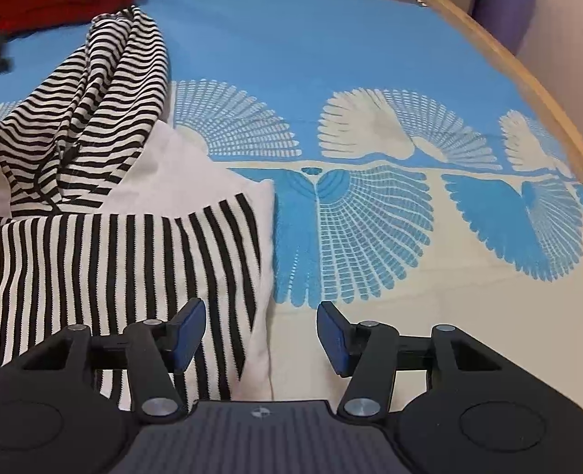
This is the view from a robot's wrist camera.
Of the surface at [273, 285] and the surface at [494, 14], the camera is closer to the surface at [273, 285].
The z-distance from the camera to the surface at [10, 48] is 477 millimeters.
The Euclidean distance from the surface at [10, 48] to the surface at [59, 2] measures 155 millimeters.
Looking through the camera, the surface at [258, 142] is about 380 millimeters away.
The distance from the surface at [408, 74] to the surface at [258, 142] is 330 millimeters.
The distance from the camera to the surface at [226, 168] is 344 millimeters.
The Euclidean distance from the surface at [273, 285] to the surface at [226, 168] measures 134 millimeters.
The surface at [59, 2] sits 469 millimeters from the camera.
